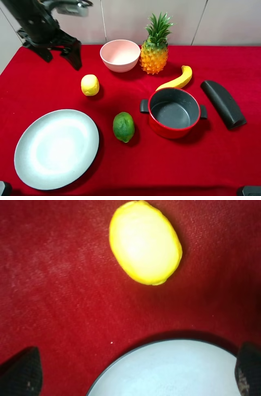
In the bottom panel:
Estimate how far from the lens the lemon at (145, 243) is. Report lengths in millimeters. Roughly is fine. Reply in plain English.
It's about 216 millimetres away.
Estimate how far from the lens pixel (161, 274) is. Report lengths in millimeters. Roughly is fine. Reply in plain English.
It's about 224 millimetres away.
Estimate how far from the lens pixel (78, 339) is. Report lengths in millimeters. Roughly is fine. Reply in plain English.
It's about 275 millimetres away.
Estimate how far from the lens pixel (87, 229) is. Report lengths in millimeters. Roughly is fine. Reply in plain English.
It's about 260 millimetres away.
Estimate how far from the lens pixel (25, 268) is. Report lengths in millimeters. Roughly is fine. Reply in plain English.
It's about 261 millimetres away.
Estimate how far from the lens pixel (20, 290) is. Report lengths in millimeters. Roughly is fine. Reply in plain English.
It's about 263 millimetres away.
